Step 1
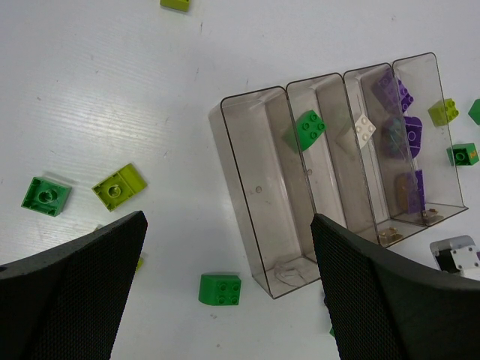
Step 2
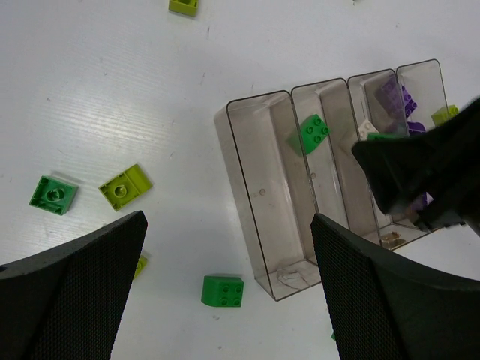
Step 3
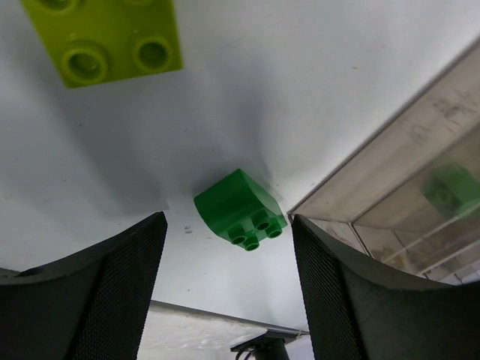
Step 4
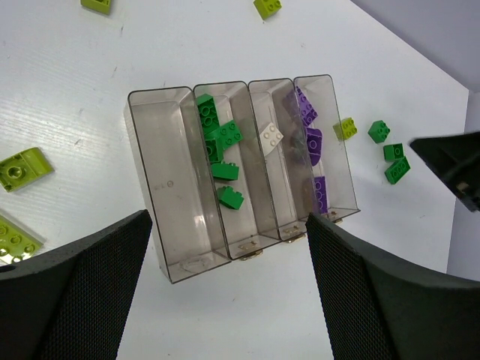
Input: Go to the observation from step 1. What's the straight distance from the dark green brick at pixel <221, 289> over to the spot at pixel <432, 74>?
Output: roughly 15.9 inches
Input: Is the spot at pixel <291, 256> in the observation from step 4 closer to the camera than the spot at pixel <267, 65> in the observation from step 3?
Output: no
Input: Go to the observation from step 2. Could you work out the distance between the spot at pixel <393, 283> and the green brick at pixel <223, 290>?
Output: roughly 12.0 inches
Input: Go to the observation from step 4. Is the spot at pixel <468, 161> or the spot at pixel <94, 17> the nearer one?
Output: the spot at pixel <468, 161>
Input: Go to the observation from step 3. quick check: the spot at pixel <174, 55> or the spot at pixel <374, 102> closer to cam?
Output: the spot at pixel <174, 55>
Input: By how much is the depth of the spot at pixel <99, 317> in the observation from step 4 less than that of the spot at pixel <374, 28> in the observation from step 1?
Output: 13.0 inches
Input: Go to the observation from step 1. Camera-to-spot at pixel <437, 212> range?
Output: roughly 16.8 inches
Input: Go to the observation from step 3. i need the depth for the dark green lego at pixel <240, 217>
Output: roughly 5.9 inches
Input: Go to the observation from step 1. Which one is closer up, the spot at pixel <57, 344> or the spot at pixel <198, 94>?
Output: the spot at pixel <57, 344>
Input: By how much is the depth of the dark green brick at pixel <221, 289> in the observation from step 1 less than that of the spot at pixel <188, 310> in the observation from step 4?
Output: 2.3 inches
